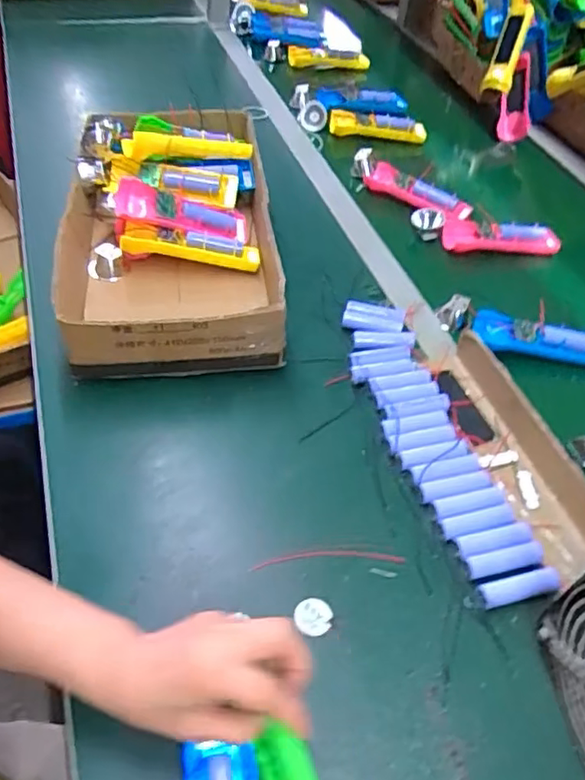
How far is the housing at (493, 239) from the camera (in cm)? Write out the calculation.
Endpoints: (440, 236), (561, 244)
Actual span ~ 16.6 cm
Span in pixels = sqrt((561 - 440)**2 + (244 - 236)**2) = 121 px
Focal length ~ 610 px
Distance from the camera = focal length * actual span / span in pixels = 610 * 16.6 / 121 = 83.7 cm
